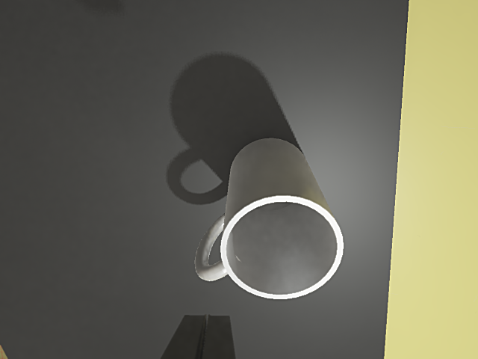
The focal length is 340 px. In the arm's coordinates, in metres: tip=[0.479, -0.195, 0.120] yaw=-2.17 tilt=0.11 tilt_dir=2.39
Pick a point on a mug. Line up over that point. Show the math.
Mug: pixel (274, 232)
Going straight down, the gripper lands at: (230, 158)
Offset right in the picture ≈ 0.037 m
Offset up in the picture ≈ -0.046 m
Picture right, in the arm's axes = (cos(yaw), sin(yaw)) = (cos(-2.17), sin(-2.17)) = (-0.564, -0.826)
Picture up, in the arm's axes = (-sin(yaw), cos(yaw)) = (0.826, -0.564)
Move = offset right × picture right + offset up × picture up = 0.037 × (-0.564, -0.826) + (-0.046) × (0.826, -0.564) = (-0.059, -0.005) m
Goal = tip + move = (0.479, -0.195) + (-0.059, -0.005) = (0.420, -0.200) m
Length of the move = √((-0.059)² + (-0.005)²) = 0.059 m
Lined up to begin with (within 0.02 m)? 0.059 ≥ 0.02, so no
